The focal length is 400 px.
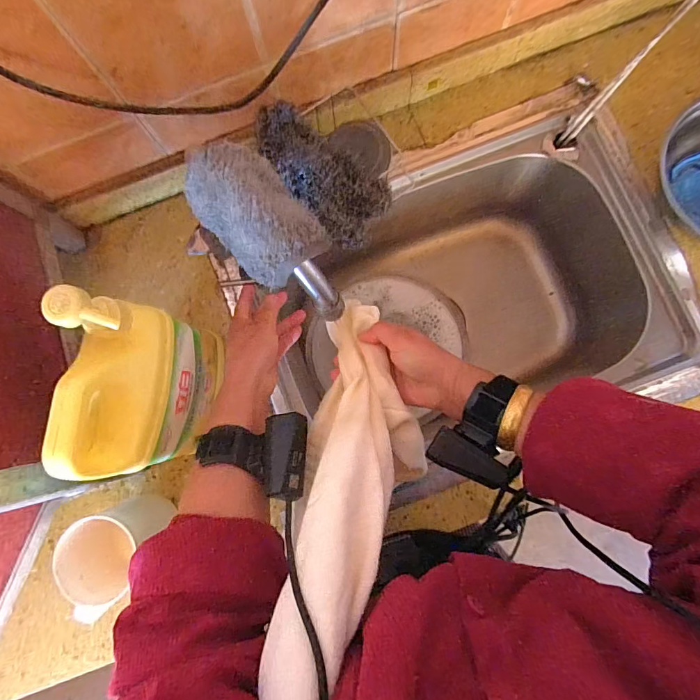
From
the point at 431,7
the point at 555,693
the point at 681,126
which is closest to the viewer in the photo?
the point at 555,693

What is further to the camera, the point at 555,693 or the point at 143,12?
the point at 143,12

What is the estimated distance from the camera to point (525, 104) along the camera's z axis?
0.546m

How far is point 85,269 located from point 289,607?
509 mm

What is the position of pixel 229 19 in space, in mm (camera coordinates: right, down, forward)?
(-112, -305, 370)

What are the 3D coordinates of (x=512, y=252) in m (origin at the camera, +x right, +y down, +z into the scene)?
(0.278, -0.166, 0.686)

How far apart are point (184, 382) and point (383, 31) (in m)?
0.438

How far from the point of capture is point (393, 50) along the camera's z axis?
47.4cm

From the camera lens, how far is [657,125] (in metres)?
0.519

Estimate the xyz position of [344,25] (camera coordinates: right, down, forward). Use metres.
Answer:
(-0.006, -0.339, 0.418)

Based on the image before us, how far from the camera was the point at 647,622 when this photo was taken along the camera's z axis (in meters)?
0.219

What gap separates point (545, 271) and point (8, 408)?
0.717 metres

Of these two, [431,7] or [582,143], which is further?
[582,143]

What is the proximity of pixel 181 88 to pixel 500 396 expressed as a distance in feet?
1.471

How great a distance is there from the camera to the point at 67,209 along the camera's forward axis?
1.670 ft

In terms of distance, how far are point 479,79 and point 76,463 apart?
650mm

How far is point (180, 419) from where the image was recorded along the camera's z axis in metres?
0.396

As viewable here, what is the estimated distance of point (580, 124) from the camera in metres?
0.523

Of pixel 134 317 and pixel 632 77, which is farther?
pixel 632 77

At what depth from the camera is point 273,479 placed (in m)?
0.327

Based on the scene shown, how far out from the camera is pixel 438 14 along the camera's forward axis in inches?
17.71

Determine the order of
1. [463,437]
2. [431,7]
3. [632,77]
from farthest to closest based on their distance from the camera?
[632,77], [431,7], [463,437]

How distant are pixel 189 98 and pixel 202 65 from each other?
0.138 feet
